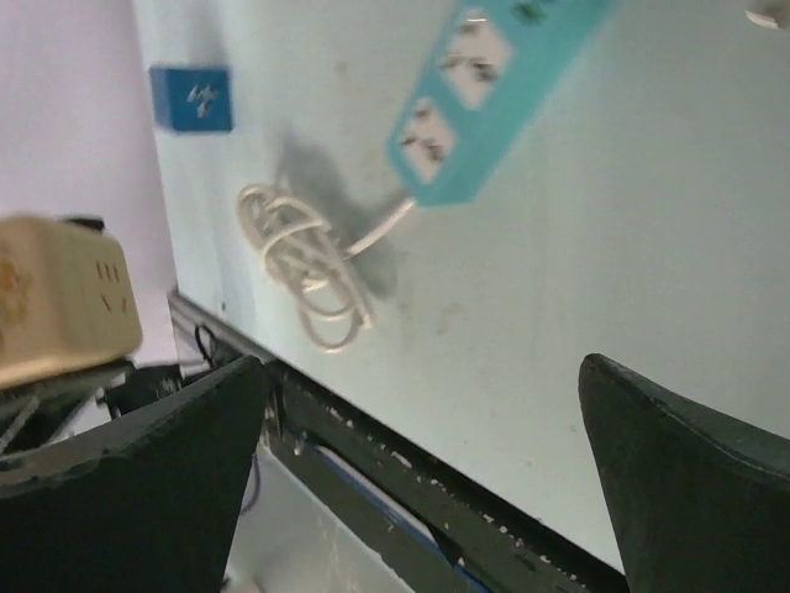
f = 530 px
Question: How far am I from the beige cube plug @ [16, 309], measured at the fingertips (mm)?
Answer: Close to 147 millimeters.

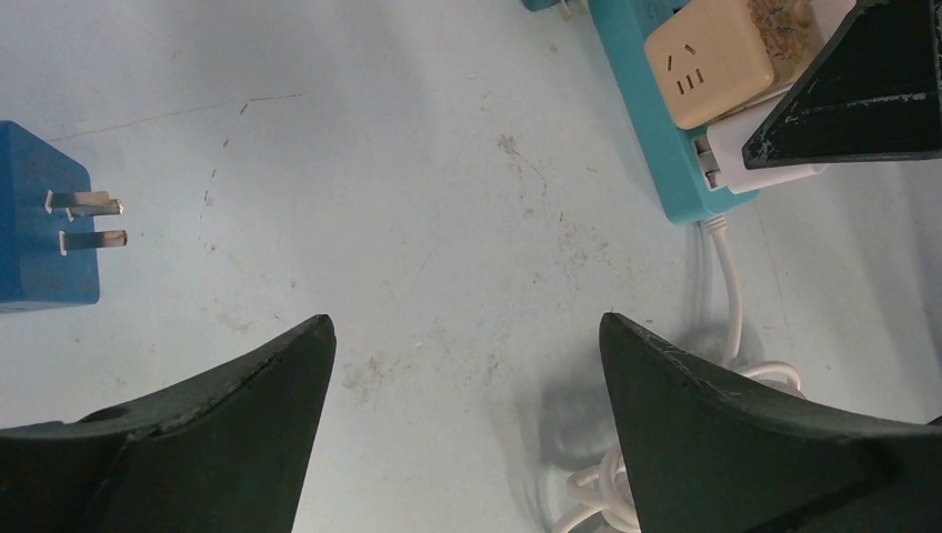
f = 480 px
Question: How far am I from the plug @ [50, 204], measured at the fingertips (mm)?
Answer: Close to 157 millimeters.

